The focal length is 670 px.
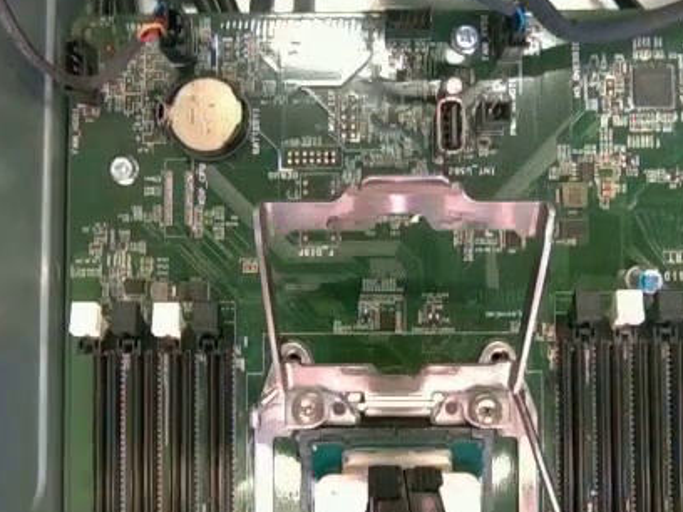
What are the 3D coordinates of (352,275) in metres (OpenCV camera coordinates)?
(0.003, 0.005, 0.181)

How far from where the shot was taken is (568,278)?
178 mm

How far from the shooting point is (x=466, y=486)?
6.67 inches

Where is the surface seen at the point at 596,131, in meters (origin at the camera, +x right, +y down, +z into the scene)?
(0.070, -0.034, 0.179)

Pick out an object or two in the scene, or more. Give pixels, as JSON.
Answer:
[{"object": "cpu cover", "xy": [402, 213]}]

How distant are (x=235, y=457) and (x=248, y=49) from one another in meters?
0.112

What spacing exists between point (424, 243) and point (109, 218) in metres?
0.087

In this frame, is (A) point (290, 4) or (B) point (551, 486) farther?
(A) point (290, 4)

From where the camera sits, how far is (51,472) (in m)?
0.178

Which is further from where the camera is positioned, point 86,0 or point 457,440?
point 86,0

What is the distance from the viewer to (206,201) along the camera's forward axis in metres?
0.184

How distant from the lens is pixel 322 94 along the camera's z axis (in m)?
0.183

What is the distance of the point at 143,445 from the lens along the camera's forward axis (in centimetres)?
18.0

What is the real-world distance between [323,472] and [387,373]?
0.030m

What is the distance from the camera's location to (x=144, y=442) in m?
0.180

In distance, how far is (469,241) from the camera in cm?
18.0

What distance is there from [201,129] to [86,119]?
0.114ft
